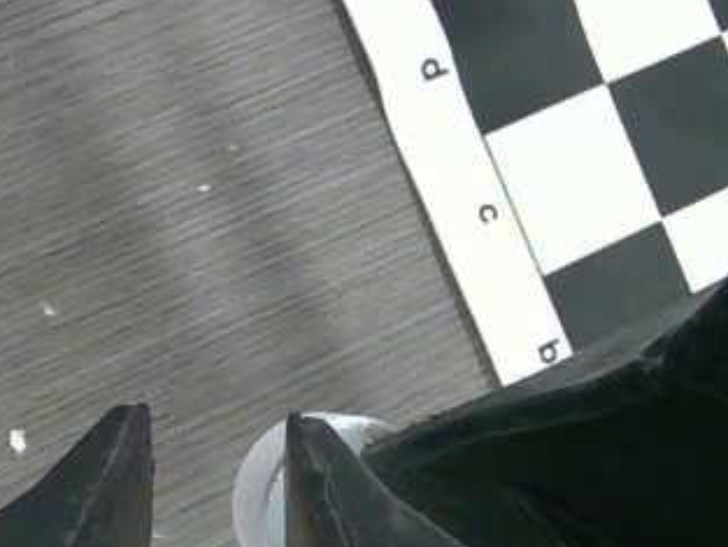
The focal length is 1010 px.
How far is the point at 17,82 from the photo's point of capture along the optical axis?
217mm

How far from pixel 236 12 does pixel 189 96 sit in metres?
0.02

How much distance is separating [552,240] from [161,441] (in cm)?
10.8

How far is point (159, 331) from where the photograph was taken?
0.734 feet

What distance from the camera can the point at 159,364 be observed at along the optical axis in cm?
22.3

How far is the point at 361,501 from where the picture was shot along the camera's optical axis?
10.7 cm

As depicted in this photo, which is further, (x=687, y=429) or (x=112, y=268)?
(x=112, y=268)

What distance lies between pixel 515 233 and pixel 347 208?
0.141 ft

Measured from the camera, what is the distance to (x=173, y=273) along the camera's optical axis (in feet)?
0.74

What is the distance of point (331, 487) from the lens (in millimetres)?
109

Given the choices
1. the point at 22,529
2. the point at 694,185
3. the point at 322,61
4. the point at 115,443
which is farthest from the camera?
the point at 694,185

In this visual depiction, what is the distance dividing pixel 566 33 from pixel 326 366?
10.3cm

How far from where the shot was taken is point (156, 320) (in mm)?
224

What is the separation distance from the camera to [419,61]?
24.7 centimetres

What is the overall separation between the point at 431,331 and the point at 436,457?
0.348 feet

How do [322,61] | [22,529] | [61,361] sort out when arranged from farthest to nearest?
[322,61] → [61,361] → [22,529]

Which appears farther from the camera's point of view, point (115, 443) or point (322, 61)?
point (322, 61)

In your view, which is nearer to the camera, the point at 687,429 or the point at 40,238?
the point at 687,429

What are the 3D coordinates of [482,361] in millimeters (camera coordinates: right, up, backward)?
(28, -22, -250)

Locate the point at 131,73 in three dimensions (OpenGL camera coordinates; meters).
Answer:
(-0.053, 0.045, -0.226)

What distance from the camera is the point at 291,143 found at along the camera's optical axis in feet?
0.78

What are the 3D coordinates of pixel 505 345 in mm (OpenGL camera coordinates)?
(33, -18, -250)

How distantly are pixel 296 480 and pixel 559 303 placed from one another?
0.482ft
